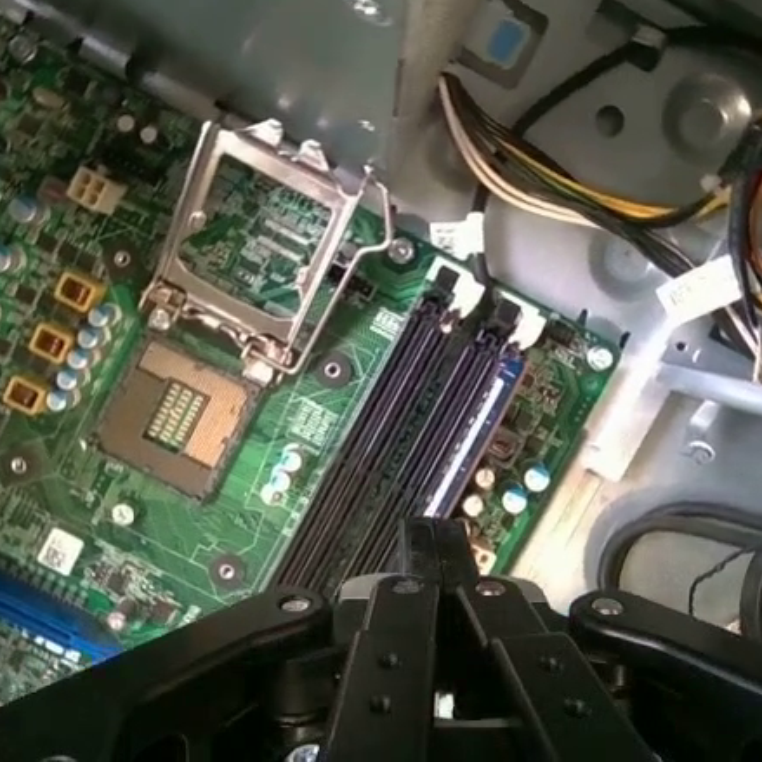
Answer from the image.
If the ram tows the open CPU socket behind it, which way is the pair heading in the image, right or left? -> right
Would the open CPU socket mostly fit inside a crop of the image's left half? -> yes
